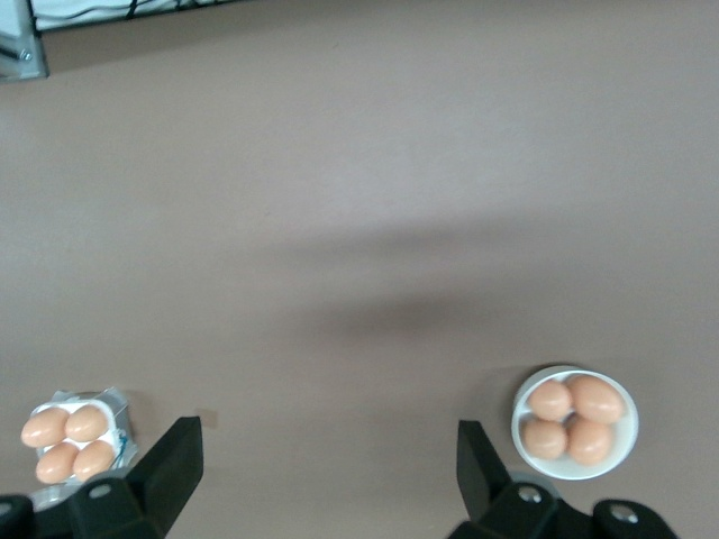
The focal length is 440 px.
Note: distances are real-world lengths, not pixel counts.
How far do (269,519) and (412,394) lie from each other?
0.247m

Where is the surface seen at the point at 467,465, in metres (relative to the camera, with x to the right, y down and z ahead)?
(0.032, 0.059, 0.132)

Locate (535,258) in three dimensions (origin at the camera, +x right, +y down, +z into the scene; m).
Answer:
(0.185, -0.013, 0.463)

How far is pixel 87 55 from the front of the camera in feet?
1.565

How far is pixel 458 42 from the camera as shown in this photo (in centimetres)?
43.8

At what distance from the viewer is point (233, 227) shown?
1.607 ft

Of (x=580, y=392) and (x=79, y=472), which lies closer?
(x=580, y=392)

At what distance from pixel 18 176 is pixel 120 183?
12.8cm

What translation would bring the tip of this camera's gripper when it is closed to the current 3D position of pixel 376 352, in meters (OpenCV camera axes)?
(0.027, 0.032, 0.332)

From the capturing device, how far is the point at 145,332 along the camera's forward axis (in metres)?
0.519

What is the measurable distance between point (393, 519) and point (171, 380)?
31.9cm

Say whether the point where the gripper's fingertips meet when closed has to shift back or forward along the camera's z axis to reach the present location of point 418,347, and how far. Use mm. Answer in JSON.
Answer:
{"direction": "forward", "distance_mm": 326}

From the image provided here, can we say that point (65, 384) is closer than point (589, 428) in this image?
No

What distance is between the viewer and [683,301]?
456 millimetres

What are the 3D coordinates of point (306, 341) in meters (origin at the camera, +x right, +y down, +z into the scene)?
(-0.065, 0.082, 0.502)

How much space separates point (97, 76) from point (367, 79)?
0.994 feet

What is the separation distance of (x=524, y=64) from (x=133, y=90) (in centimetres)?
42.0

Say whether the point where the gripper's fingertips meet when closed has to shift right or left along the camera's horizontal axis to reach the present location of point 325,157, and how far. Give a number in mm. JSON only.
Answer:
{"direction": "left", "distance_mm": 29}

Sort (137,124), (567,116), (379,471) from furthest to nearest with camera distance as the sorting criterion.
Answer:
1. (379,471)
2. (137,124)
3. (567,116)

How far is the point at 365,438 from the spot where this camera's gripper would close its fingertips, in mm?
375

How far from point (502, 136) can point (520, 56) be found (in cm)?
7.9

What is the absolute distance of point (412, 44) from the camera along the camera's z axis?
44.3cm

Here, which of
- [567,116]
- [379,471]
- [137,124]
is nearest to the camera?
[567,116]

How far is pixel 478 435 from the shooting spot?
0.133m

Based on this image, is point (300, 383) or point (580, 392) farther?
point (300, 383)

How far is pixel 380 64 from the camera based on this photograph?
0.449m

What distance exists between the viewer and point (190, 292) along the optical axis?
50.6cm
